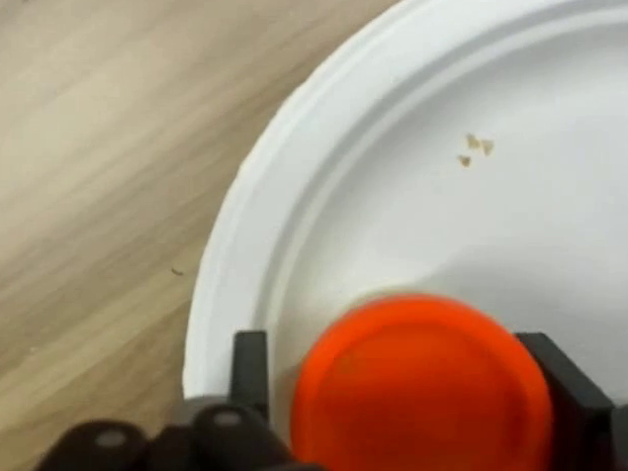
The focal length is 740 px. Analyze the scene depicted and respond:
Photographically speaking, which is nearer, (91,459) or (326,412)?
(91,459)

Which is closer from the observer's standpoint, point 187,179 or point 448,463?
point 448,463

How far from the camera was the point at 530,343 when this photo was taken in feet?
0.52

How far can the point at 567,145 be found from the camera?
0.628ft

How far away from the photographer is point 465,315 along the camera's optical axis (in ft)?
0.49

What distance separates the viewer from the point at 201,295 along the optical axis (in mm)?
175

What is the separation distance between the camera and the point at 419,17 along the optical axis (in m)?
0.17

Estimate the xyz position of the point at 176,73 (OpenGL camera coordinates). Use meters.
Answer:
(-0.036, 0.042, -0.191)

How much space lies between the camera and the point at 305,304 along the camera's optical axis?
190 millimetres

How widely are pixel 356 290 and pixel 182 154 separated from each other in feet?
0.19

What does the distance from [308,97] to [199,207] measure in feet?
0.15

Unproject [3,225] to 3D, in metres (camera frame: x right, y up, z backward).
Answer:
(-0.085, 0.003, -0.196)

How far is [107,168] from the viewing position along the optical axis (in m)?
0.19

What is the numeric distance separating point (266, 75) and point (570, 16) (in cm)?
7.2

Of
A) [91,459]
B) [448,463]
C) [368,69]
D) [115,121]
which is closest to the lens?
[91,459]

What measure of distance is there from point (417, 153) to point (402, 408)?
0.07 m

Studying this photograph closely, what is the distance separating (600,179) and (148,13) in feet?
0.40

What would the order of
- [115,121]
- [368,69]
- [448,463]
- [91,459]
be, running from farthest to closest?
[115,121] → [368,69] → [448,463] → [91,459]

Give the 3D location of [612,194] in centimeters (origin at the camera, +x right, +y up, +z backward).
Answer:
(7.4, 1.0, -19.3)

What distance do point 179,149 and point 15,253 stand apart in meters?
0.05

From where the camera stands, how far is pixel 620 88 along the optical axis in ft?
0.62

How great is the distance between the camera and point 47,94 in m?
0.19

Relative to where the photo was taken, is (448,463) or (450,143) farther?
(450,143)
